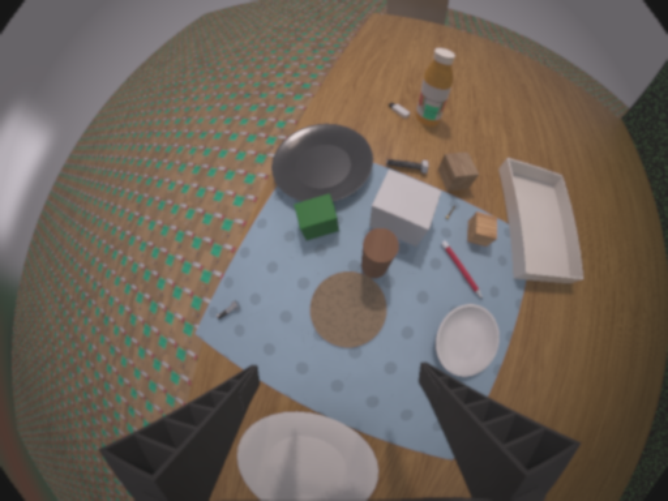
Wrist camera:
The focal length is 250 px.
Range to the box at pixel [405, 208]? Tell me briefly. About 0.265 m.
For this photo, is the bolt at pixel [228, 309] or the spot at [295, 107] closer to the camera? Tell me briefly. Should be the bolt at pixel [228, 309].
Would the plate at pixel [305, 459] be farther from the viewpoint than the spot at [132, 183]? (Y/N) N
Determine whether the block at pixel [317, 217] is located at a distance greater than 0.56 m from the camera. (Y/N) N
